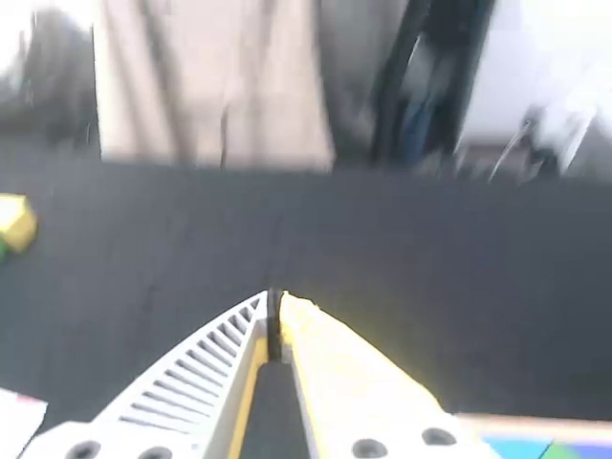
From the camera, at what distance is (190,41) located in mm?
542

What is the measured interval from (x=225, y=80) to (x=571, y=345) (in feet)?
1.586

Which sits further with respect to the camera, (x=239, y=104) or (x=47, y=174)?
(x=239, y=104)

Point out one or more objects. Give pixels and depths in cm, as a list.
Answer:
- small yellow block [14,222]: 41.0 cm

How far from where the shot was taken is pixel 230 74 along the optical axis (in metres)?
0.575

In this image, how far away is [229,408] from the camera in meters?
0.085

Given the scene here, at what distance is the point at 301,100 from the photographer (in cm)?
61.8

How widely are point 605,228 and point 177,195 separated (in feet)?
1.383

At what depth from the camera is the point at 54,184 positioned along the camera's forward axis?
19.05 inches

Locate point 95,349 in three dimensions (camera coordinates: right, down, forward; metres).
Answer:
(-0.153, 0.096, 0.334)

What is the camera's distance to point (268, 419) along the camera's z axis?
29.1 cm

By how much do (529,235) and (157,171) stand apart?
39.0 cm

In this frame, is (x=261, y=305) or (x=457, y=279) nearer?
(x=261, y=305)

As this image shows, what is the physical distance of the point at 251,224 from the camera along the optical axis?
1.400 feet

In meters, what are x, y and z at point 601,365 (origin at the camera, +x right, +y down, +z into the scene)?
(0.219, 0.101, 0.311)

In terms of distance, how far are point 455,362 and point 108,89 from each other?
1.610ft

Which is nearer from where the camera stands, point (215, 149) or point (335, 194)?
point (335, 194)

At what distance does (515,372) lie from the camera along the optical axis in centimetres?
31.0
